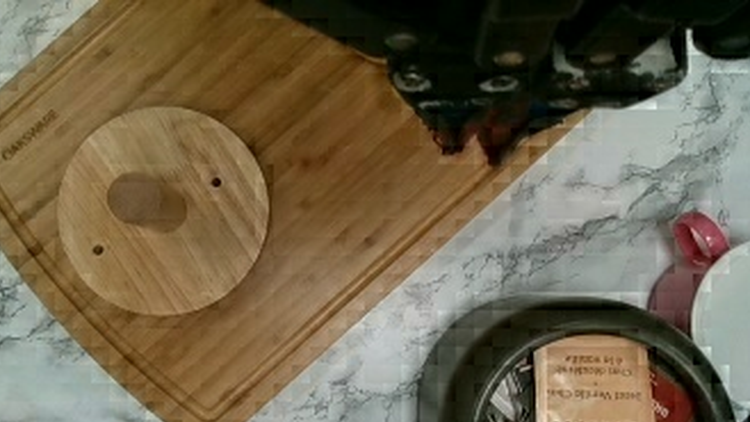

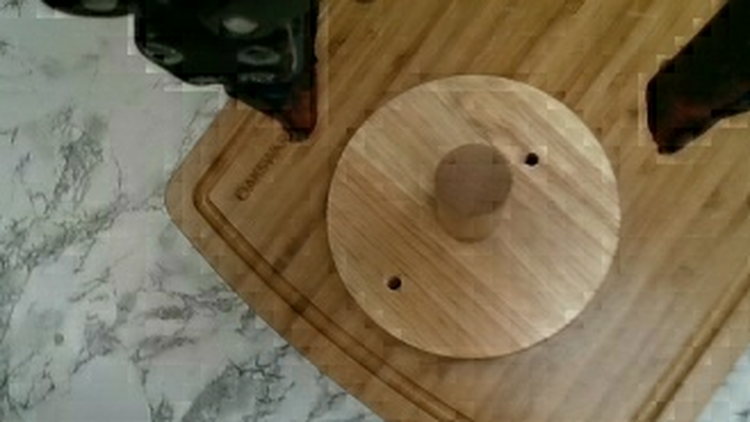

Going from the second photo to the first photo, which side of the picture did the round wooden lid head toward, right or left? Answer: Left.
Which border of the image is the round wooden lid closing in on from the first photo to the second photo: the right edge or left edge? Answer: Right edge.
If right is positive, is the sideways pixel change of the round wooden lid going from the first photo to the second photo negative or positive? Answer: Positive.
